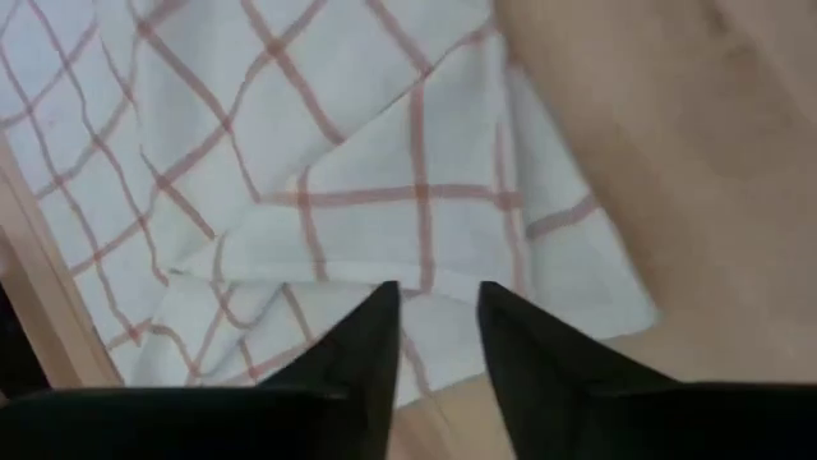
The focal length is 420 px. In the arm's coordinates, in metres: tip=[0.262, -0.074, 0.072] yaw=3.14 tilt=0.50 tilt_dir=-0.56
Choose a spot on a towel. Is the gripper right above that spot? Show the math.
Towel: at (287, 152)
Going straight down, the gripper lands at: (506, 259)
Offset right in the image ≈ -0.120 m
Offset up in the image ≈ 0.050 m
Image right, in the arm's axes = (cos(yaw), sin(yaw)) = (cos(3.14), sin(3.14)) = (-1.000, 0.002)
Image up, in the arm's axes = (-sin(yaw), cos(yaw)) = (-0.002, -1.000)
Move = offset right · image right + offset up · image up = -0.120 · (-1.000, 0.002) + 0.050 · (-0.002, -1.000) = (0.120, -0.050) m
New position = tip + move = (0.262, -0.074) + (0.120, -0.050) = (0.382, -0.124) m
Distance to move = √(0.120² + (-0.050)²) = 0.130 m
Lined up (within 0.02 m)? 0.130 ≥ 0.02, so no
